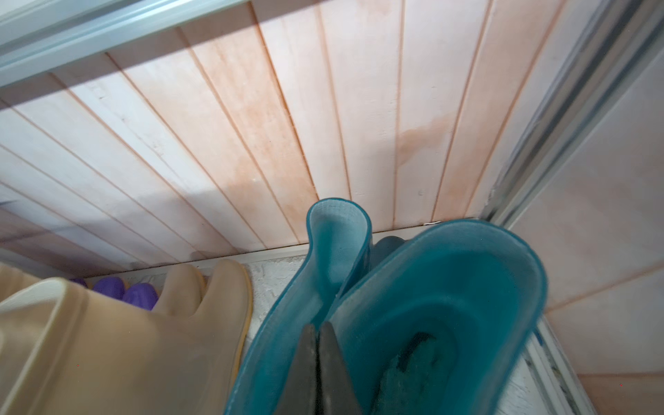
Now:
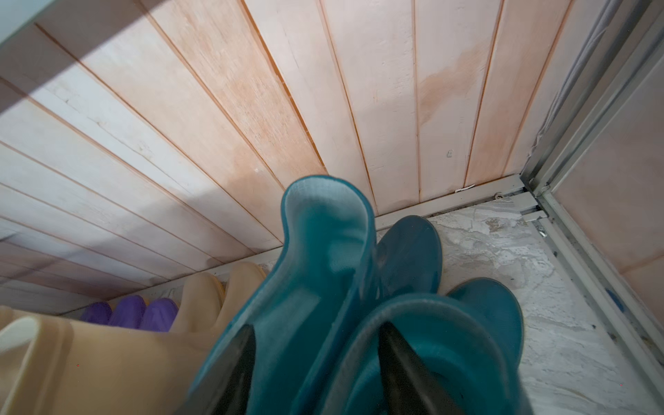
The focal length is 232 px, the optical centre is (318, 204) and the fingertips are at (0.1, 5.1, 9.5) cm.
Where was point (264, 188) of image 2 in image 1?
[258, 196]
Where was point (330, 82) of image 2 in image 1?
[328, 122]
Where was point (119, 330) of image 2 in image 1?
[122, 303]
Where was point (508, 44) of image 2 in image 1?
[470, 118]
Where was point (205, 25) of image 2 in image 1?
[234, 64]
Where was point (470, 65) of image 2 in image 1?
[440, 128]
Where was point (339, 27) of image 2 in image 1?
[340, 83]
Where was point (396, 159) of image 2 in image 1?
[376, 190]
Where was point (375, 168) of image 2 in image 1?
[358, 194]
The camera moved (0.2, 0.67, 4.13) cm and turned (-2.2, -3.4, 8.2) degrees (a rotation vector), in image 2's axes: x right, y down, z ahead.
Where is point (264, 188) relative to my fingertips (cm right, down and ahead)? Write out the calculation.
Same point in image 1: (258, 196)
Lens distortion: small
With the camera's turn undone = (258, 196) rotated by (2.2, 3.4, -8.2) degrees = (271, 195)
Parallax in x = 271 − 264 = 7 px, too small to triangulate
Estimated depth ≈ 31.9 cm
Right of the camera = (x − centre x) × depth / focal length = (264 − 318) × 31.9 / 232 = -7.4 cm
Down from the camera = (y − centre y) × depth / focal length = (188 − 204) × 31.9 / 232 = -2.2 cm
Offset = (right, down, depth) − fingertips = (-7.4, -2.2, 31.9) − (0.1, 5.1, 9.5) = (-7.5, -7.3, 22.4) cm
Would closing now pinch that exact spot? no
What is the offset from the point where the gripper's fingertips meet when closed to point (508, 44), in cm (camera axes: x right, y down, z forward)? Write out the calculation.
Same point in image 1: (470, 118)
Lens distortion: small, but non-square pixels can throw off triangulation
Estimated depth ≈ 19.5 cm
Right of the camera ≈ 16.0 cm
Down from the camera ≈ -12.6 cm
Offset = (right, down, depth) − fingertips = (16.0, -12.6, 19.5) − (0.1, 5.1, 9.5) = (15.9, -17.7, 10.0) cm
Would closing now pinch that exact spot? no
